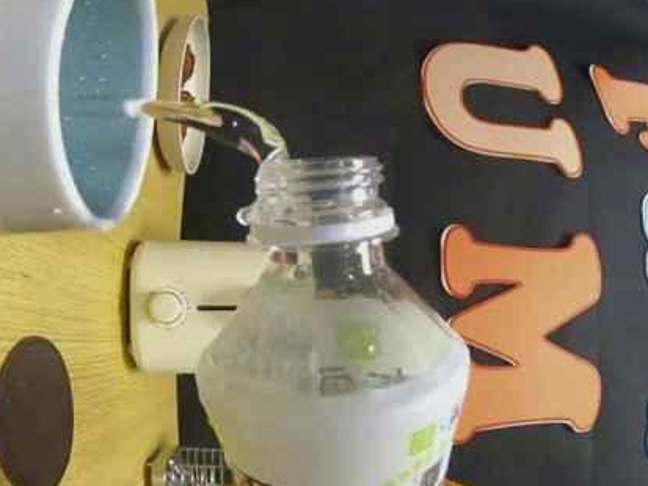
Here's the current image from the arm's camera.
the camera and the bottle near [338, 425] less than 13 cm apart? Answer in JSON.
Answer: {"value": true}
